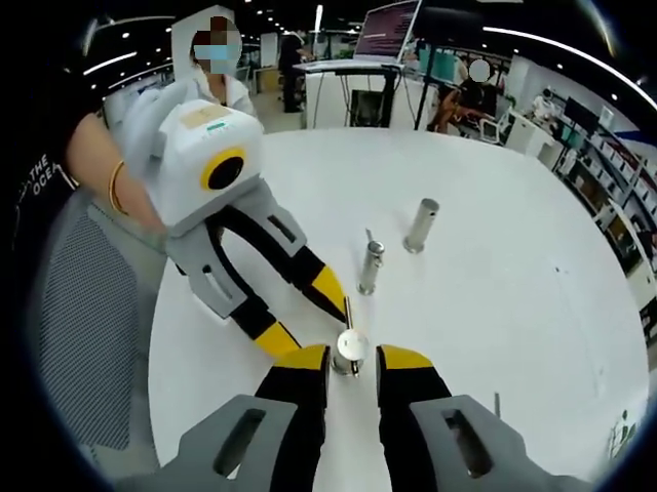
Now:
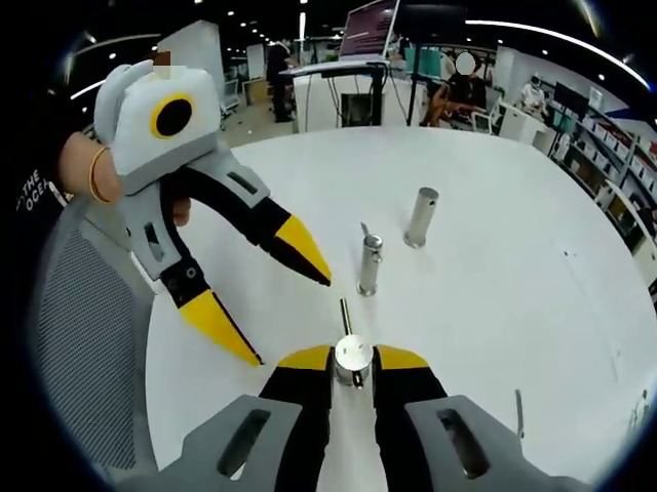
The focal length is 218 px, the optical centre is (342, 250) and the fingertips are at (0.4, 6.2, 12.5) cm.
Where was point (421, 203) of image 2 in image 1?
[422, 213]
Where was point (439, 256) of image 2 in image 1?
[436, 262]
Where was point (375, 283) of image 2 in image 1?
[373, 283]
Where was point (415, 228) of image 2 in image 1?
[415, 234]
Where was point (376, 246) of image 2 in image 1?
[378, 252]
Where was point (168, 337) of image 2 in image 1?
[177, 323]
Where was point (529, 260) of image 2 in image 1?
[521, 273]
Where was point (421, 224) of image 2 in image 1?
[421, 232]
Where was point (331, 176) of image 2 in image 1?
[338, 177]
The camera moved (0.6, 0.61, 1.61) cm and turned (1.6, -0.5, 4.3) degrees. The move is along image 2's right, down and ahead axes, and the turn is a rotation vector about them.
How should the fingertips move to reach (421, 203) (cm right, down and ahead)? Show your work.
Match in image 1: (422, 213)
Lens distortion: small
Without the rotation = (422, 213) rotated by (-1.6, 0.5, -4.3) degrees = (421, 213)
Parallax in y = 213 - 203 = 10 px
Pixels from centre = 213 - 250 = -37 px
Depth = (focal length × move down - pixels from centre × move ahead) / parallax = (218 × 0.61 - (-37) × 1.61) / 10 = (132.98 - (-59.57)) / 10 = 192.55 / 10 = 19.3 cm
Right of the camera ≈ 7.5 cm
Down from the camera ≈ -4.4 cm
From the fingertips = (right, down, depth) - fingertips = (7.5, -4.4, 19.3) - (0.4, 6.2, 12.5) = (7.1, -10.6, 6.8) cm
Would closing now pinch that exact spot? no
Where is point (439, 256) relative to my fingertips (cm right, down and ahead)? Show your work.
Match in image 1: (436, 262)
Lens distortion: small
Without the rotation = (436, 262) rotated by (-1.6, 0.5, -4.3) degrees = (439, 261)
Parallax in y = 261 - 256 = 5 px, too small to triangulate
Depth ≈ 21.7 cm
Right of the camera ≈ 10.4 cm
Down from the camera ≈ 0.7 cm
From the fingertips = (right, down, depth) - fingertips = (10.4, 0.7, 21.7) - (0.4, 6.2, 12.5) = (10.0, -5.5, 9.2) cm
Would closing now pinch that exact spot? no
